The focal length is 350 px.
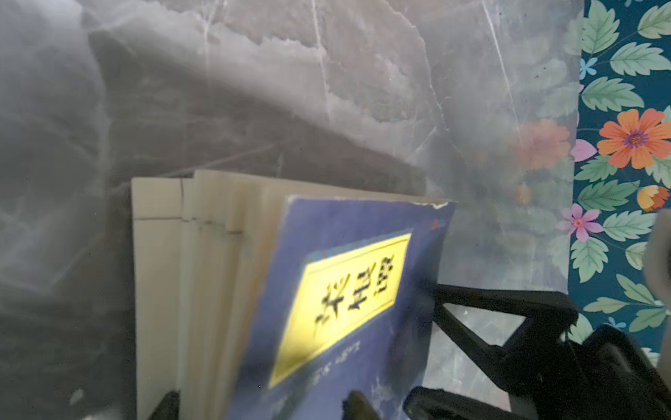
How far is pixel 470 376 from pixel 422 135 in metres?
0.211

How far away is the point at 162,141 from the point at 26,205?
0.039 m

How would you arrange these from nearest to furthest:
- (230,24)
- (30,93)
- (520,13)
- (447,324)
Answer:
(30,93), (230,24), (447,324), (520,13)

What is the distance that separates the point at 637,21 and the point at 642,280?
1.261 feet

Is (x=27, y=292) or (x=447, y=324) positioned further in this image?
(x=447, y=324)

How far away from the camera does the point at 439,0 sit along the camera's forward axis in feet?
0.792

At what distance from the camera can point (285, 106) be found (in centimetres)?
14.0

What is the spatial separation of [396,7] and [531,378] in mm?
216

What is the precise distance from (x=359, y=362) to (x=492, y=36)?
28.8 centimetres

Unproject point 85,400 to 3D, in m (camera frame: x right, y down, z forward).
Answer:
(-0.068, 0.049, 0.083)

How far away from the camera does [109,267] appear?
86mm

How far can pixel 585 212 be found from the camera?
2.343ft

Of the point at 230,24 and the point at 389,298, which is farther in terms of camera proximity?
the point at 389,298

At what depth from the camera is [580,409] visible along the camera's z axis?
0.641 ft

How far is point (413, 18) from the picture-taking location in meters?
0.216

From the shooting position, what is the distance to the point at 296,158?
14.6cm

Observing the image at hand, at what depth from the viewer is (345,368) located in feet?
0.398

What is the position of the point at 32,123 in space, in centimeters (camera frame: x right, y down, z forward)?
(-7.2, -1.9, 7.1)

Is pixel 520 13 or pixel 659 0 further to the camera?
pixel 659 0

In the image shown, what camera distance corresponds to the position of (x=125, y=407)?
0.300 ft

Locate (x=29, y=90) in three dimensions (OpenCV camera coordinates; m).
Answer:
(-0.072, -0.027, 0.070)

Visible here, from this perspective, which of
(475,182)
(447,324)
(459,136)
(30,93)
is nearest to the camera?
(30,93)

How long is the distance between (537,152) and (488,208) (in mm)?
167
